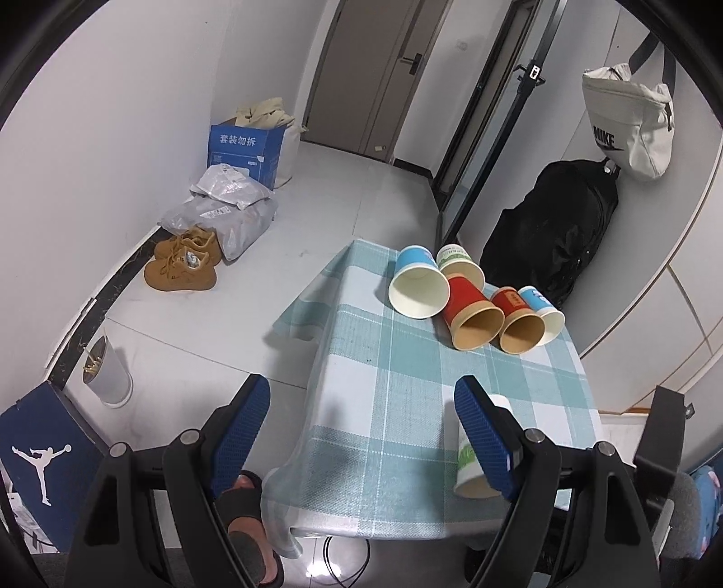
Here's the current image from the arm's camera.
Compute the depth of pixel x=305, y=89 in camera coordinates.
175.6 cm
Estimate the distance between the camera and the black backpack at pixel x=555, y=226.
49.2 cm
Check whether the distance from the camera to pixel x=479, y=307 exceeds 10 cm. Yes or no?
yes
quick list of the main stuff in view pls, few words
Paper cups, checkered tablecloth, bags, brown shoes, boxes, door, gripper
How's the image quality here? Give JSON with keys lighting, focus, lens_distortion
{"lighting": "bright indoor", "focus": "mostly sharp", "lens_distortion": "wide-angle with dark rounded corners"}
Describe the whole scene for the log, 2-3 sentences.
A two-fingered gripper with blue pads is over a table covered by a teal and white checkered cloth, with several paper cups lying on their sides. Behind the table is a pale tiled floor leading to a closed door, with brown shoes, plastic bags and a blue box along the left wall. A black bag and a white Nike bag hang on the right.
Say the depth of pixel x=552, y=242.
49.1 cm
